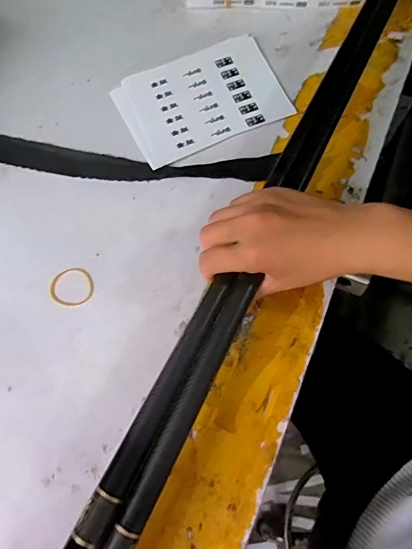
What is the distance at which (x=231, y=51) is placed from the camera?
484 millimetres

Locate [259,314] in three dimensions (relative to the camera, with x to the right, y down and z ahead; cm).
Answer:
(4.9, 3.6, 37.2)

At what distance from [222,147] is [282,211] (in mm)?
169

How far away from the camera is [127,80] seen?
1.565 ft

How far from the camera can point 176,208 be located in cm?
41.5

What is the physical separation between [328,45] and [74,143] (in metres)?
0.317

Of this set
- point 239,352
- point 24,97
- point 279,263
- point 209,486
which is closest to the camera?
point 279,263

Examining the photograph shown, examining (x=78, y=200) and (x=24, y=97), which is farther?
(x=24, y=97)

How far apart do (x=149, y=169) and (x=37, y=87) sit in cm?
18.5

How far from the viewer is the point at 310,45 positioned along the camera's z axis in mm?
483

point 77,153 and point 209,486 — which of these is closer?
point 209,486

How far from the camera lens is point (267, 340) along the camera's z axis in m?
0.361

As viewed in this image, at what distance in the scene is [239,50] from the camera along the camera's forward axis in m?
0.483

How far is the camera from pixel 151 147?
44.0 cm

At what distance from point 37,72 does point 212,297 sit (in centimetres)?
37.0

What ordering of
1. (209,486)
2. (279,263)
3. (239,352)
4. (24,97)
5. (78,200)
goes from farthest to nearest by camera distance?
(24,97) > (78,200) > (239,352) > (209,486) > (279,263)

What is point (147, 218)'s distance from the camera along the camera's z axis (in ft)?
1.352

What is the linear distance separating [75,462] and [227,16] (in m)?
0.522

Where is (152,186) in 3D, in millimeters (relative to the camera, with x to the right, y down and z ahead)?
(-55, -91, 423)

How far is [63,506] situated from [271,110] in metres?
0.425

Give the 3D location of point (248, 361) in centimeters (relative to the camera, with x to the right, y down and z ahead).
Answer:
(3.7, 7.6, 35.5)

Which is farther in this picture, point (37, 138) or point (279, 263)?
point (37, 138)

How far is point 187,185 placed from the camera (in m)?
0.423
